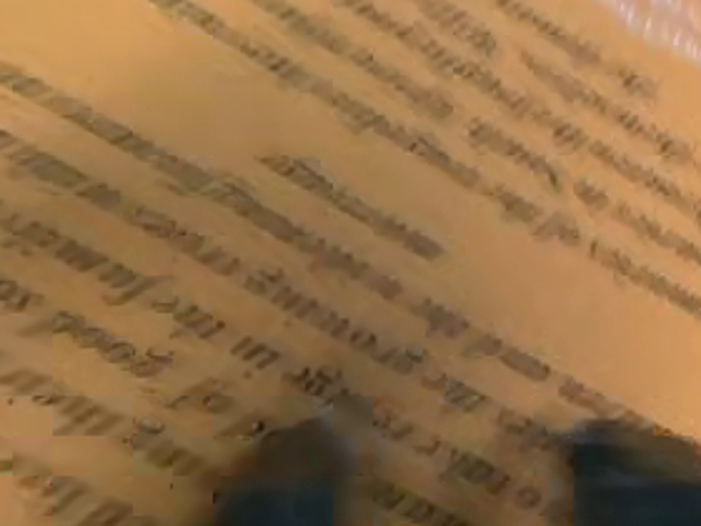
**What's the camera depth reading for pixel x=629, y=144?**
About 133 millimetres from the camera.

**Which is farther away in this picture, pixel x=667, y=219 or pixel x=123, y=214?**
Pixel x=667, y=219, I'd say.

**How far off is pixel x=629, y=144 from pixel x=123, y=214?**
They're about 67 millimetres apart.

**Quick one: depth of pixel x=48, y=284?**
It's about 106 millimetres away.

